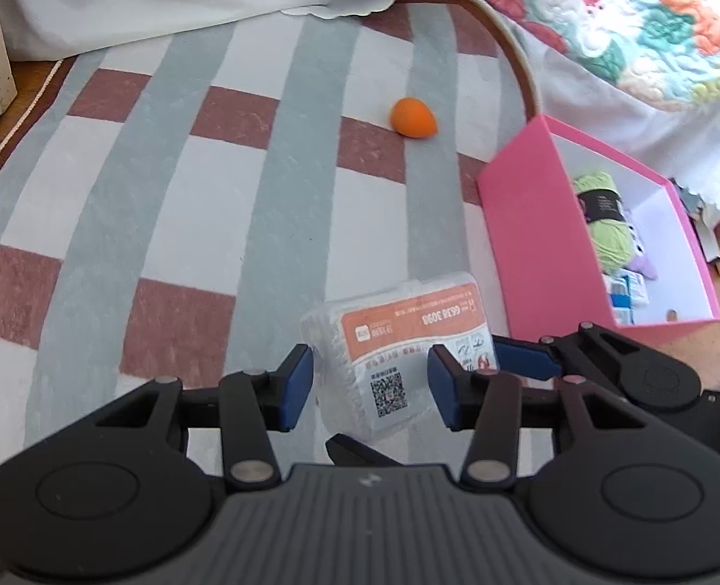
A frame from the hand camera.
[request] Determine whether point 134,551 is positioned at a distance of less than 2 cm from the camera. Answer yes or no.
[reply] no
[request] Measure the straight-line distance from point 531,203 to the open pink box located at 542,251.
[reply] The distance of point 531,203 from the open pink box located at 542,251 is about 4.5 cm.
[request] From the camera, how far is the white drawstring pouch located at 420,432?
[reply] I can't answer that: there isn't a white drawstring pouch in the photo.
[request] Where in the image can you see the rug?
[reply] 148,197
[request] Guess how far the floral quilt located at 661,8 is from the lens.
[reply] The range from the camera to the floral quilt located at 661,8 is 24.4 cm.
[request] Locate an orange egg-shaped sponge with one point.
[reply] 414,118
